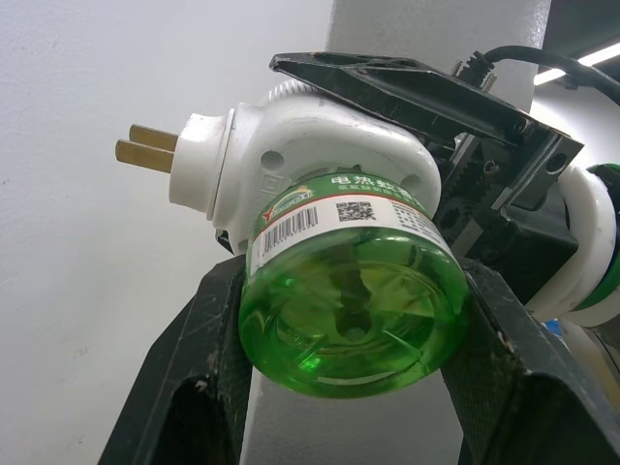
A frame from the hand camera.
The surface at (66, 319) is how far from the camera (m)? approx. 0.25 m
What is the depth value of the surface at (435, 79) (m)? approx. 0.09 m
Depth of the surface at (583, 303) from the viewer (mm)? approx. 123 mm
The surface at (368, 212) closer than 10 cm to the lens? yes
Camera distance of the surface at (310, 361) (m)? approx. 0.08 m
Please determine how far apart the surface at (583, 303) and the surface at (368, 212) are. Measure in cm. approx. 10 cm
